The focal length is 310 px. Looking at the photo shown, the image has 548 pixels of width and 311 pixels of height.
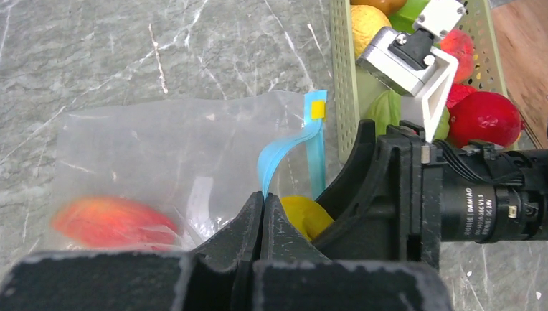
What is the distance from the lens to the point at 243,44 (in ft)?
1.44

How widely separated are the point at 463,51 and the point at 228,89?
1.050 ft

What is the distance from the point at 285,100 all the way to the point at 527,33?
0.44 metres

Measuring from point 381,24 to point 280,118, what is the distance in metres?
0.17

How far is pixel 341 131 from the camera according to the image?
40.6 cm

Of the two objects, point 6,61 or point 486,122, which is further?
point 6,61

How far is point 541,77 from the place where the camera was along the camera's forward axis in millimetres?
496

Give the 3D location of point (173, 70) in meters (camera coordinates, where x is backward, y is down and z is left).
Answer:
(-0.411, -0.112, 0.132)

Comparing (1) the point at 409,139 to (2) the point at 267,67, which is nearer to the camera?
(1) the point at 409,139

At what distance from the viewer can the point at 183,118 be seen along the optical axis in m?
0.40

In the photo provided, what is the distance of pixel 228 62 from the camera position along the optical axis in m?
0.43

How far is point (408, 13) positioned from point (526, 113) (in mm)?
244

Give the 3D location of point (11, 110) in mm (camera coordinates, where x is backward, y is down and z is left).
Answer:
(-365, -53, 307)

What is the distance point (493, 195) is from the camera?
0.17 m

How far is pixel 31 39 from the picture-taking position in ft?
1.28

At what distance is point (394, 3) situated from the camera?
1.380ft

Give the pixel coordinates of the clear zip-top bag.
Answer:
(156, 148)

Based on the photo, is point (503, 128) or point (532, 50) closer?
point (503, 128)

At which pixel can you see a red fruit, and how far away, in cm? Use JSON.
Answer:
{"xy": [113, 223], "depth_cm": 32.8}
